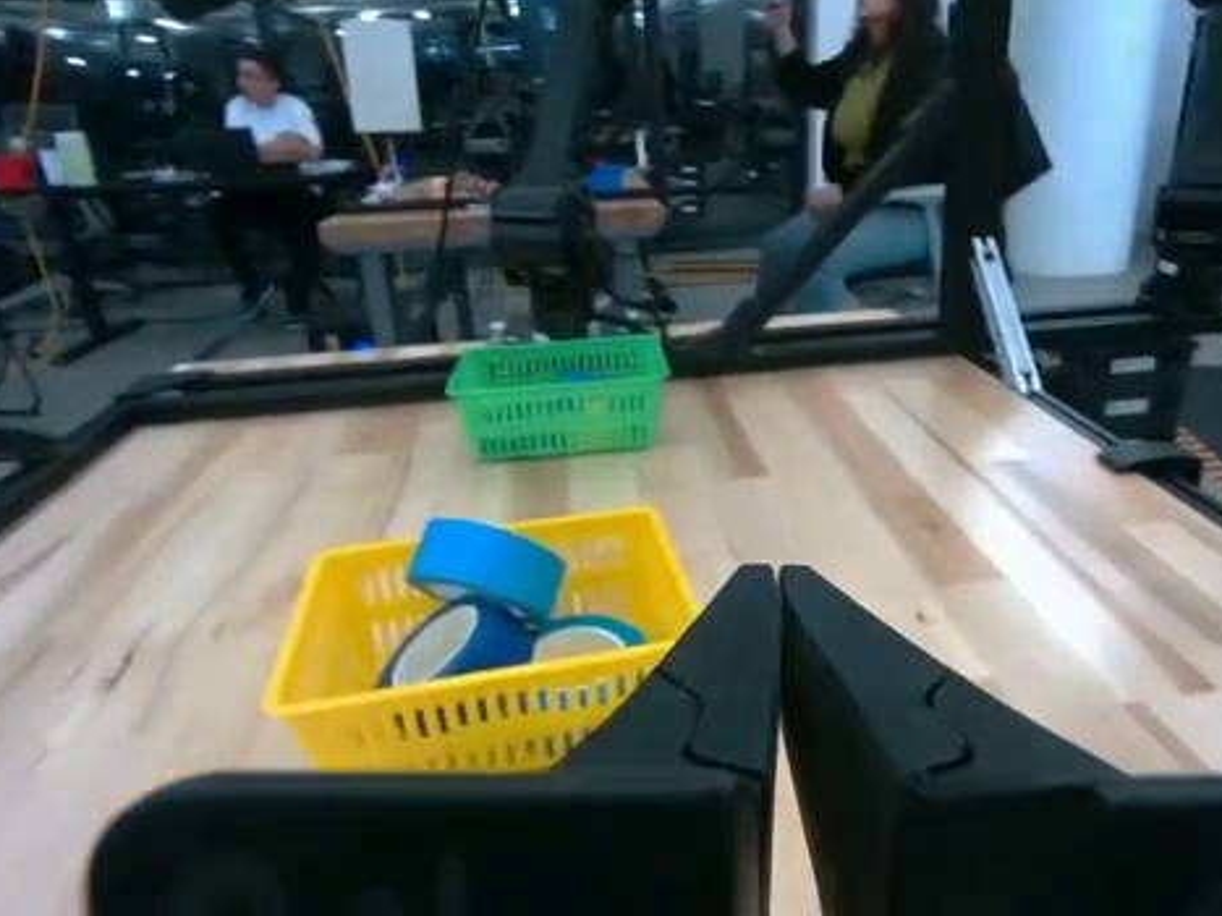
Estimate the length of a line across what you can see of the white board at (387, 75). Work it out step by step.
Actual size ≈ 16.0 cm
Edge pixels: (348, 79), (416, 73)
Size in pixels = √((416 - 348)² + (79 - 73)²) = 68 px
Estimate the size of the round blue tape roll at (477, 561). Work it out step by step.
Actual size ≈ 5.7 cm
Edge pixels: (417, 552), (561, 583)
Size in pixels = √((561 - 417)² + (583 - 552)²) = 147 px
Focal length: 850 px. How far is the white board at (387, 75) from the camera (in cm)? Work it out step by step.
Depth = focal length · actual size / size in pixels = 850 · 16.0 / 68 = 200.0 cm
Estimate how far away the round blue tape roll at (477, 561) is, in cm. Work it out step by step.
Depth = focal length · actual size / size in pixels = 850 · 5.7 / 147 = 33.0 cm
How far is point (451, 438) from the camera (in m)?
0.646
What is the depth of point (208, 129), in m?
3.628
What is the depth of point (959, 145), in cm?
71.4
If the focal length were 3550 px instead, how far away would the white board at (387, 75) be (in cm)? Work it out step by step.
Depth = focal length · actual size / size in pixels = 3550 · 16.0 / 68 = 835.3 cm
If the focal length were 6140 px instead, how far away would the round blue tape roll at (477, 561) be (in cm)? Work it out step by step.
Depth = focal length · actual size / size in pixels = 6140 · 5.7 / 147 = 238.1 cm
